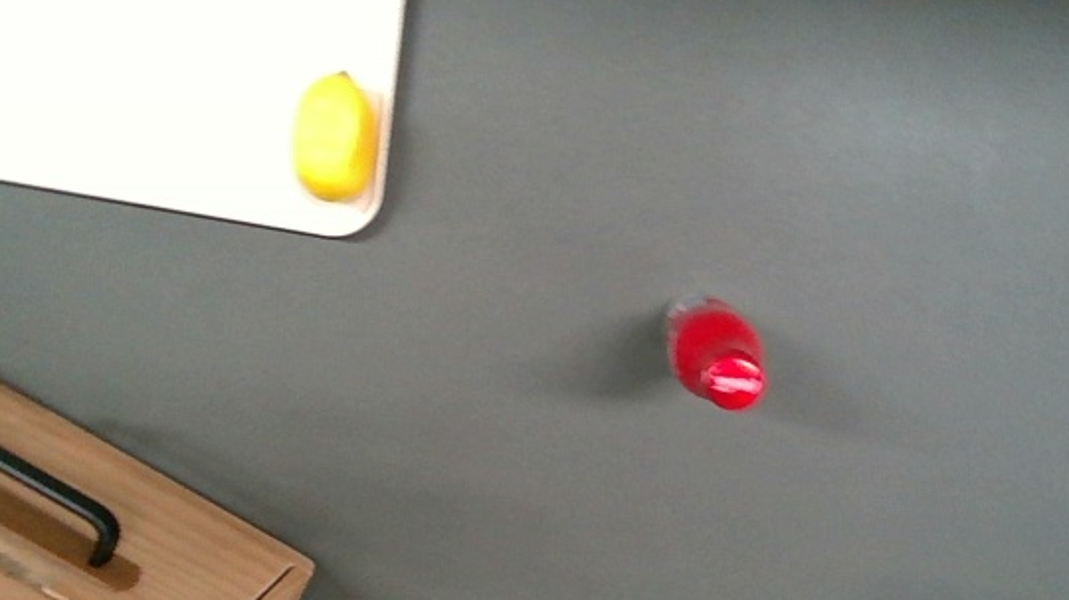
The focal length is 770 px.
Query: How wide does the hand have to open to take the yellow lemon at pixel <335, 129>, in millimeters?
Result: 53 millimeters
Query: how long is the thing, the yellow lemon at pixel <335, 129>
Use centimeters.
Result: 8.0 centimeters
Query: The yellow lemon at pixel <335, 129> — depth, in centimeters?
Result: 48.9 centimeters
